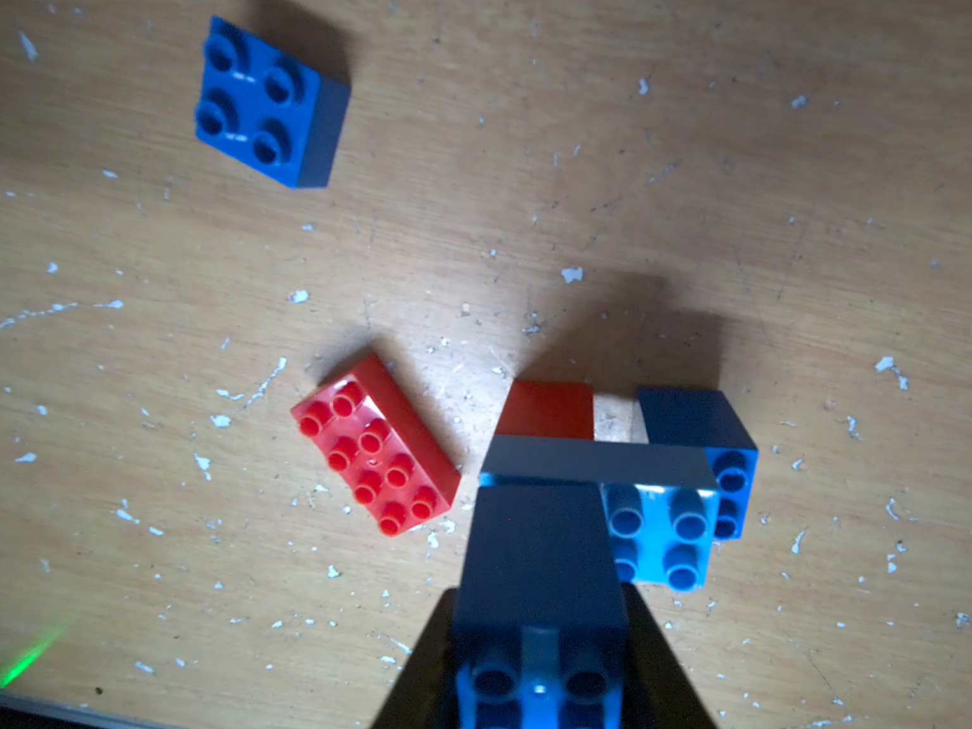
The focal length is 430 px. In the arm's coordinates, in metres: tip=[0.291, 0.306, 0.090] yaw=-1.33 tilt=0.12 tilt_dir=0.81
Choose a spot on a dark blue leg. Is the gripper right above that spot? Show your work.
Dark blue leg: pixel (693, 419)
Going straight down, the gripper lands at: (526, 611)
Error right in the picture ≈ 0.051 m
Error up in the picture ≈ 0.016 m
Picture right, in the arm's axes = (cos(yaw), sin(yaw)) = (cos(-1.33), sin(-1.33)) = (0.238, -0.971)
Picture up, in the arm's axes = (-sin(yaw), cos(yaw)) = (0.971, 0.238)
Move = error right × picture right + error up × picture up = 0.051 × (0.238, -0.971) + 0.016 × (0.971, 0.238) = (0.028, -0.046) m
Goal = tip + move = (0.291, 0.306) + (0.028, -0.046) = (0.319, 0.260) m
Length of the move = √(0.028² + (-0.046)²) = 0.054 m
Lined up (within 0.02 m)? 0.054 ≥ 0.02, so no
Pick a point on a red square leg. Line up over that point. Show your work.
Red square leg: pixel (547, 413)
Going straight down, the gripper lands at: (526, 611)
Error right in the picture ≈ 0.003 m
Error up in the picture ≈ 0.016 m
Picture right, in the arm's axes = (cos(yaw), sin(yaw)) = (cos(-1.33), sin(-1.33)) = (0.238, -0.971)
Picture up, in the arm's axes = (-sin(yaw), cos(yaw)) = (0.971, 0.238)
Move = error right × picture right + error up × picture up = 0.003 × (0.238, -0.971) + 0.016 × (0.971, 0.238) = (0.016, 0.001) m
Goal = tip + move = (0.291, 0.306) + (0.016, 0.001) = (0.307, 0.307) m
Length of the move = √(0.016² + 0.001²) = 0.016 m
Lined up already (within 0.02 m)? 0.016 < 0.02, so yes
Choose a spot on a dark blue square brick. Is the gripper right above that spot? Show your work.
Dark blue square brick: pixel (538, 555)
Going straight down, the gripper lands at: (526, 611)
Error right in the picture ≈ 0.002 m
Error up in the picture ≈ 0.020 m
Picture right, in the arm's axes = (cos(yaw), sin(yaw)) = (cos(-1.33), sin(-1.33)) = (0.238, -0.971)
Picture up, in the arm's axes = (-sin(yaw), cos(yaw)) = (0.971, 0.238)
Move = error right × picture right + error up × picture up = 0.002 × (0.238, -0.971) + 0.020 × (0.971, 0.238) = (0.020, 0.003) m
Goal = tip + move = (0.291, 0.306) + (0.020, 0.003) = (0.311, 0.309) m
Length of the move = √(0.020² + 0.003²) = 0.02022 m
Lined up (within 0.02 m)? 0.02022 ≥ 0.02, so no
